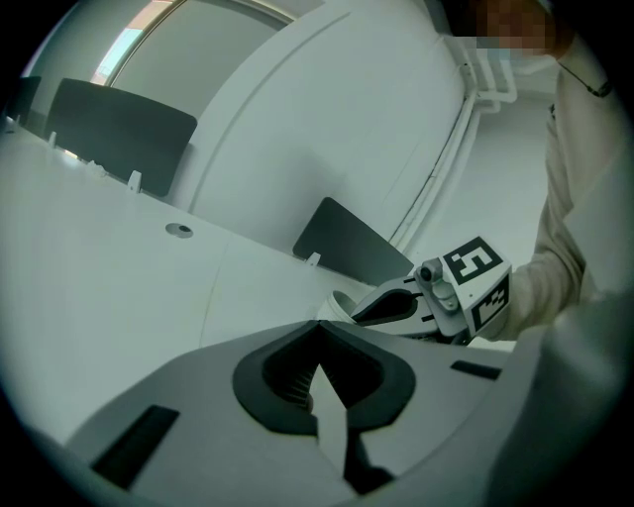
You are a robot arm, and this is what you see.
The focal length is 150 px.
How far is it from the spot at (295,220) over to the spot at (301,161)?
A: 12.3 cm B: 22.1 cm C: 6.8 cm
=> B
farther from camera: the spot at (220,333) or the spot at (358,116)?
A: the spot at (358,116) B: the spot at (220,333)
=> A
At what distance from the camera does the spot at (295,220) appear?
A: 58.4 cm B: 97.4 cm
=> A
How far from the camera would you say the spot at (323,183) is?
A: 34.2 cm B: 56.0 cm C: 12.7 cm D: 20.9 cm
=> B
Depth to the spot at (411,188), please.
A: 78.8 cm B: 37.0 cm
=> A
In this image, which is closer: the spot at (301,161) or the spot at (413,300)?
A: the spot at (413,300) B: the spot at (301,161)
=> A
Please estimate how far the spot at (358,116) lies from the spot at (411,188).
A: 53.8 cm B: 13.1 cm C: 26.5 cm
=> A
